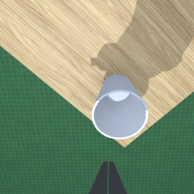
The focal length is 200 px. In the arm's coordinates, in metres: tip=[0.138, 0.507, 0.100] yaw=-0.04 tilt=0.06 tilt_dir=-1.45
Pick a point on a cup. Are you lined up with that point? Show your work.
Cup: pixel (119, 109)
Spot straight below the gripper: (108, 83)
Offset right in the picture ≈ 0.020 m
Offset up in the picture ≈ -0.037 m
Picture right, in the arm's axes = (cos(yaw), sin(yaw)) = (cos(-0.04), sin(-0.04)) = (0.999, -0.040)
Picture up, in the arm's axes = (-sin(yaw), cos(yaw)) = (0.040, 0.999)
Move = offset right × picture right + offset up × picture up = 0.020 × (0.999, -0.040) + (-0.037) × (0.040, 0.999) = (0.019, -0.038) m
New position = tip + move = (0.138, 0.507) + (0.019, -0.038) = (0.157, 0.469) m
Length of the move = √(0.019² + (-0.038)²) = 0.042 m
Lined up (within 0.02 m)? 0.042 ≥ 0.02, so no
